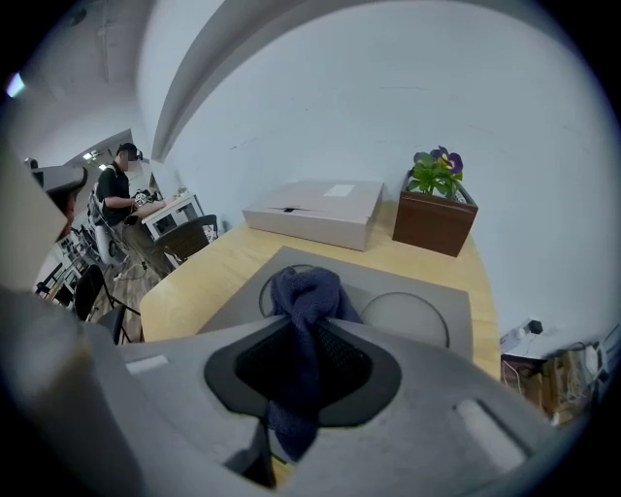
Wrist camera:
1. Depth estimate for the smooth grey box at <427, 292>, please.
approximately 0.115 m
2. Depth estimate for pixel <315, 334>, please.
approximately 0.095 m
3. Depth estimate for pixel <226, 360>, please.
approximately 0.048 m
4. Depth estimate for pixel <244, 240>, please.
approximately 0.354 m
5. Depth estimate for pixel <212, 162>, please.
approximately 0.778 m
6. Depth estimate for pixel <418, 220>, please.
approximately 0.206 m
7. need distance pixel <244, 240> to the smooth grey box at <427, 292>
approximately 0.371 m
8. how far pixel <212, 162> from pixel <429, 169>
approximately 1.092 m
